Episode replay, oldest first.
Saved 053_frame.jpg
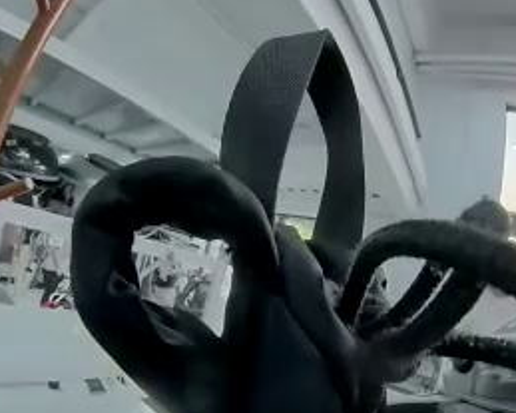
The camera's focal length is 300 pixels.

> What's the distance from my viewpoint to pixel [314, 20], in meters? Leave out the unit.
1.52
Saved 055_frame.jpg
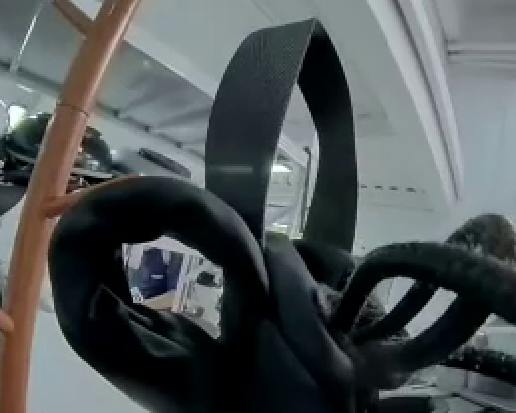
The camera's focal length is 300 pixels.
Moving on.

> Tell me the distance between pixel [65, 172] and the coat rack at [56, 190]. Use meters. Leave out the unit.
0.02
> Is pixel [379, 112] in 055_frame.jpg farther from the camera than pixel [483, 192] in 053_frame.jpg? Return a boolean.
False
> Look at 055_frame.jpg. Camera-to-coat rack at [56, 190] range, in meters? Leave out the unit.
0.25
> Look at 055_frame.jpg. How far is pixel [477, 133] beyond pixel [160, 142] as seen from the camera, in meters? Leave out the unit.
2.25
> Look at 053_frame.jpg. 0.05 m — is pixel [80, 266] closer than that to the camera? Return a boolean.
False
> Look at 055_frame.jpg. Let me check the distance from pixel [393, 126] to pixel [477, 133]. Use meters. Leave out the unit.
2.37
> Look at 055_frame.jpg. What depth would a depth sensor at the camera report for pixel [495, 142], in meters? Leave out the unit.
3.55
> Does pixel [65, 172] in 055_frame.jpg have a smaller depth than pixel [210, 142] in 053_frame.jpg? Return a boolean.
True
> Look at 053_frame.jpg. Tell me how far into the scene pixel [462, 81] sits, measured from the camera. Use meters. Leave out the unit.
3.99
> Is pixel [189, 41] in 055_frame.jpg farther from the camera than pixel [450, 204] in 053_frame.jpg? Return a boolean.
False
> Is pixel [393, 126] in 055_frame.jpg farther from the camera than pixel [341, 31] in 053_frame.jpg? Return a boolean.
True
